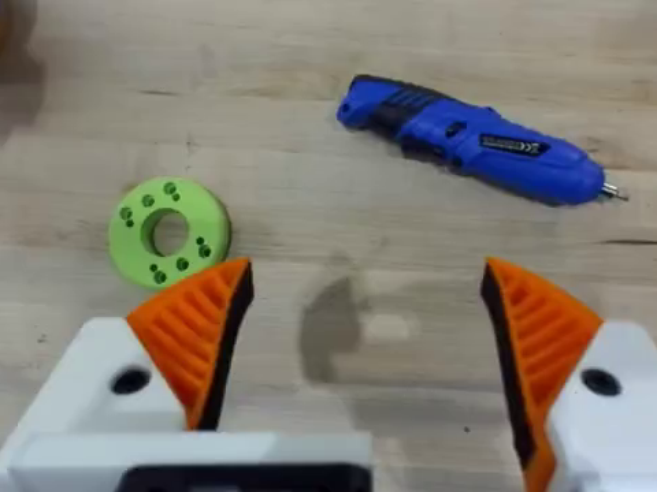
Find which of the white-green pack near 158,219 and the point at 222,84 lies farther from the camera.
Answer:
not found
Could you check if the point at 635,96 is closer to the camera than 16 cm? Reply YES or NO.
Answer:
NO
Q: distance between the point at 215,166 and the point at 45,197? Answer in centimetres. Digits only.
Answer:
14.1
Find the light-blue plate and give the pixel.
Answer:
not visible
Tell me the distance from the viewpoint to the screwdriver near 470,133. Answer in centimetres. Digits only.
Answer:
36.1
